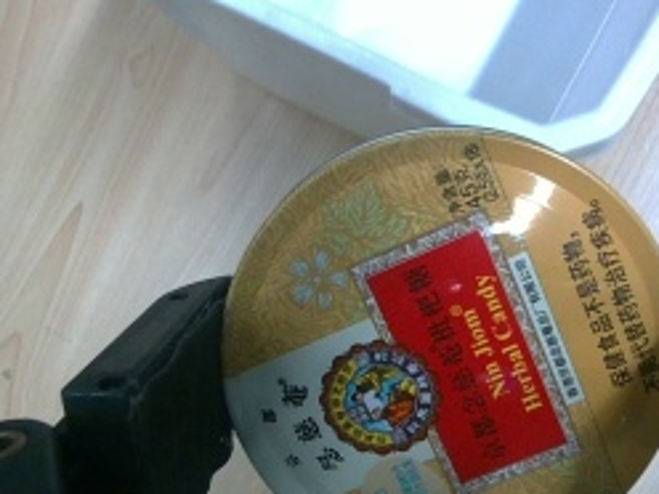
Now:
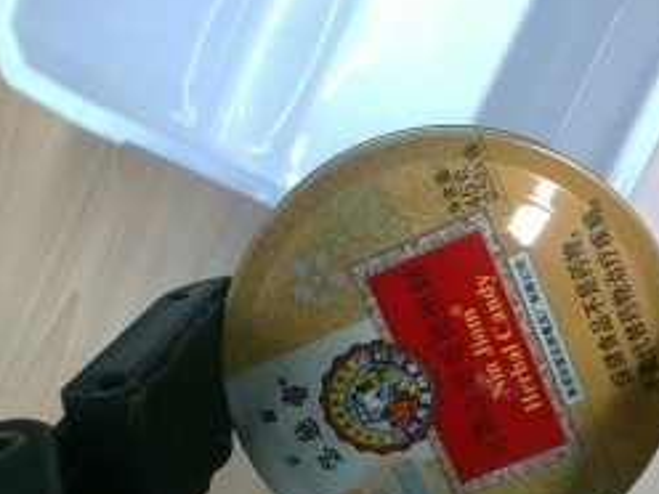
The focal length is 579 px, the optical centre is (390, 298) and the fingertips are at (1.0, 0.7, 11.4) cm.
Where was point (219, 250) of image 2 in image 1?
[229, 165]
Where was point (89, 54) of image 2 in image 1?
out of view
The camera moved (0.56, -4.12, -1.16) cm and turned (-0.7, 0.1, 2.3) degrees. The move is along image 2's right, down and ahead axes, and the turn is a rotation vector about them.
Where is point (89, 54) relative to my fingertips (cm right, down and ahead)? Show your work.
In image 1: out of view, so can't triangulate
Depth by eye ≈ 18.9 cm
Right of the camera ≈ -10.0 cm
Down from the camera ≈ -8.0 cm
Offset = (right, down, depth) - fingertips = (-10.0, -8.0, 18.9) - (1.0, 0.7, 11.4) = (-11.0, -8.7, 7.5) cm
Is that point where the fingertips would close? no
